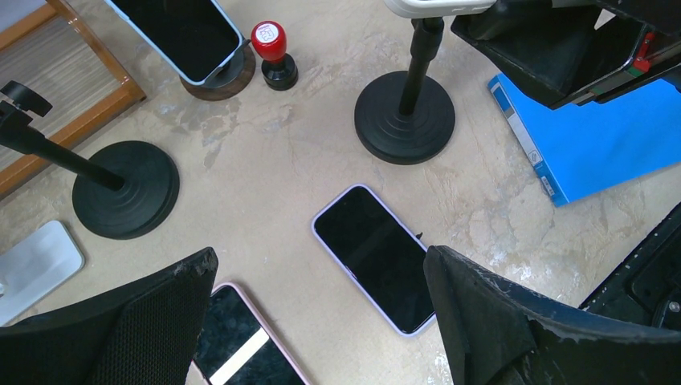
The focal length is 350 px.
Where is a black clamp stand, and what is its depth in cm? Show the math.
Location: (403, 123)
Edge pixels: (358, 98), (443, 88)
Size in pixels = √((443 - 358)² + (98 - 88)²) = 86 px
True size ≈ 9.7 cm
Distance = focal length · true size / size in pixels = 350 · 9.7 / 86 = 39.5 cm
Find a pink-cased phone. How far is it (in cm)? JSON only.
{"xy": [228, 284], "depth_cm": 34.1}
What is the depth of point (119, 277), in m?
0.358
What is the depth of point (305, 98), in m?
0.408
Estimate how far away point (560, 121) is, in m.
0.370
